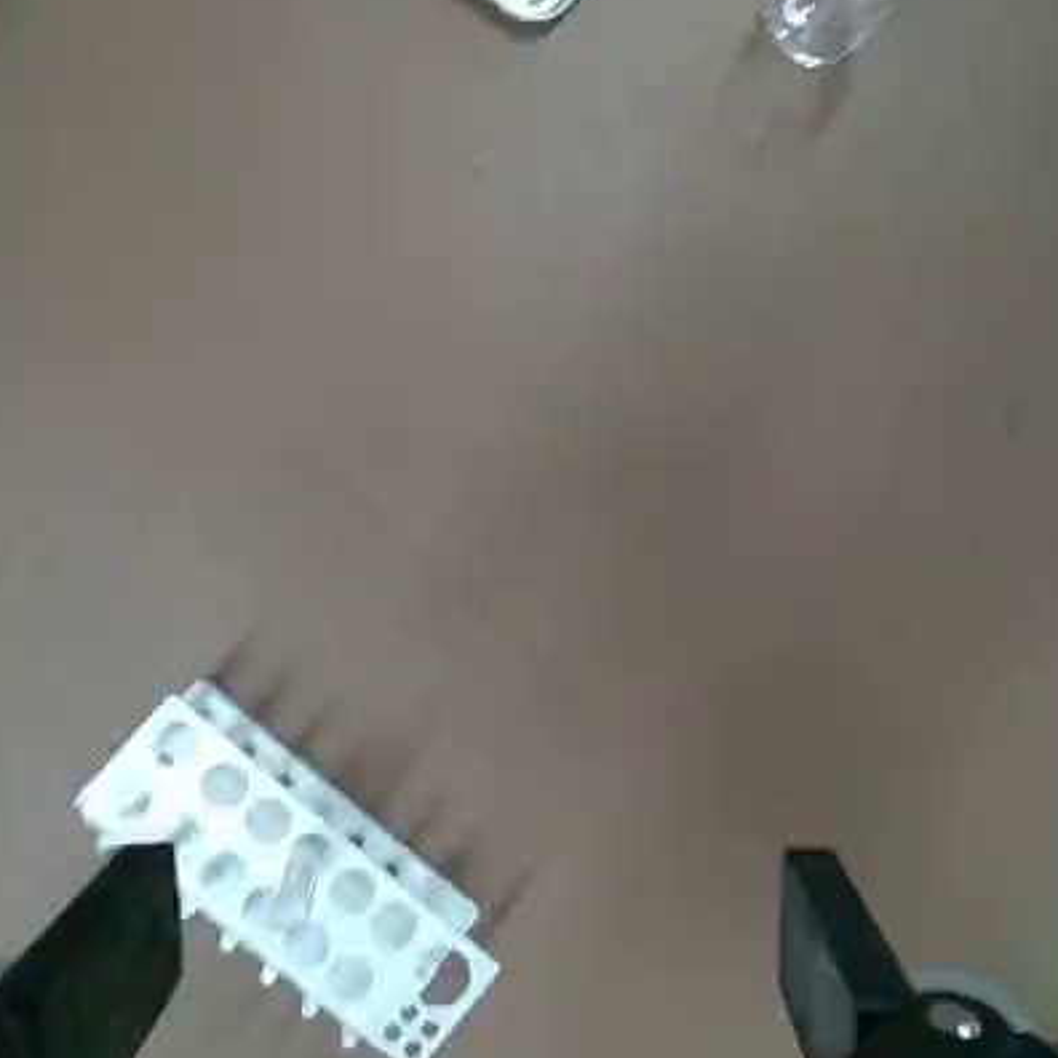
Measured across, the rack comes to 0.107 m.
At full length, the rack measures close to 0.222 m.
